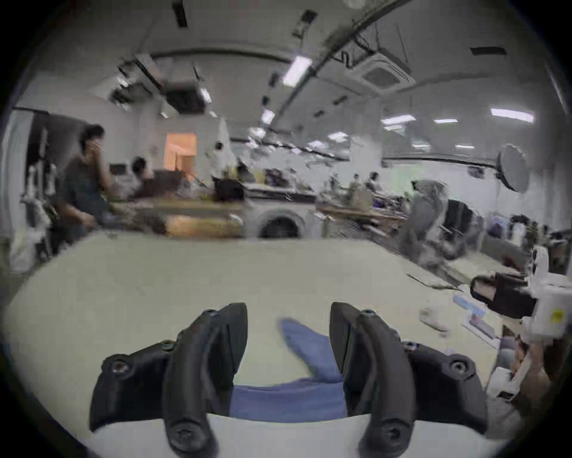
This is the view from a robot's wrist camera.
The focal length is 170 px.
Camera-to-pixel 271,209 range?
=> 50.9 inches
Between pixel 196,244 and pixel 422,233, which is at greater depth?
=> pixel 422,233
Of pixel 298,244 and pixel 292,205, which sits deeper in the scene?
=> pixel 292,205
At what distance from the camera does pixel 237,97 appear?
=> 228.5 inches
